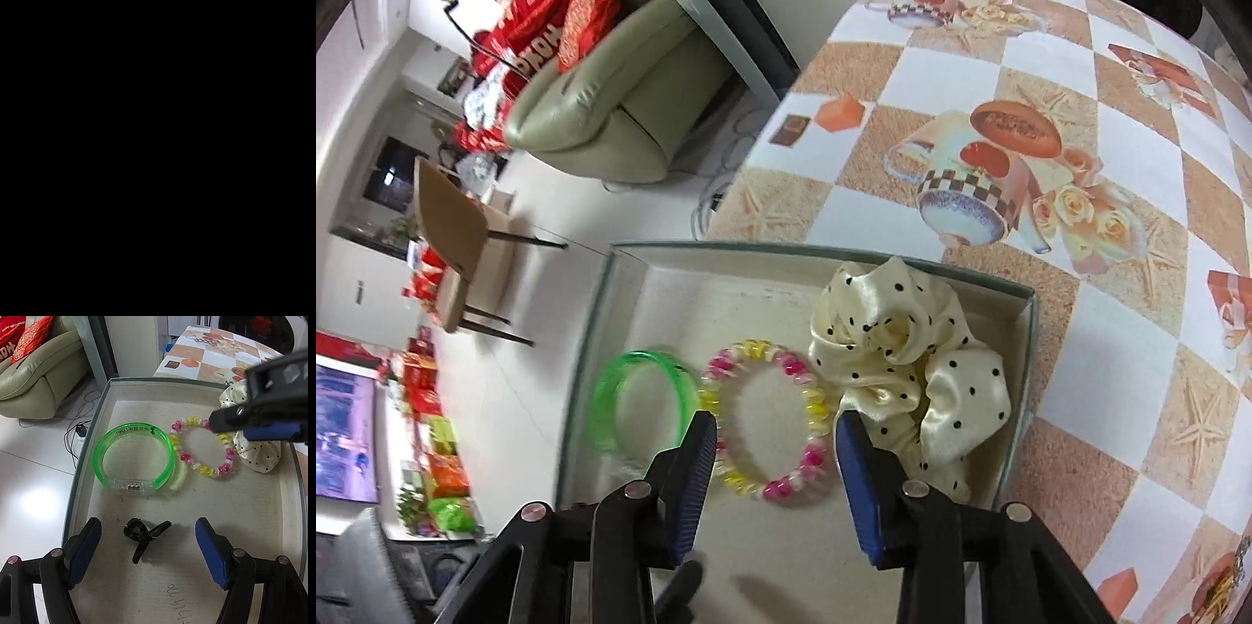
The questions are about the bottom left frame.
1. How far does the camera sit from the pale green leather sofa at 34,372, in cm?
46.7cm
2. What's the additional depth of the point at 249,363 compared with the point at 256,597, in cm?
14.6cm
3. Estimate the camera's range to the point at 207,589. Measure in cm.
10.9cm
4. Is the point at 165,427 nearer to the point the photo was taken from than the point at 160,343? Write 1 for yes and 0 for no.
1
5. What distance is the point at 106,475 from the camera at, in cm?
15.5cm
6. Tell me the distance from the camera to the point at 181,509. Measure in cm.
13.9cm
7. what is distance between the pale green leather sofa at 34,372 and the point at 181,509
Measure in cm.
76.8cm
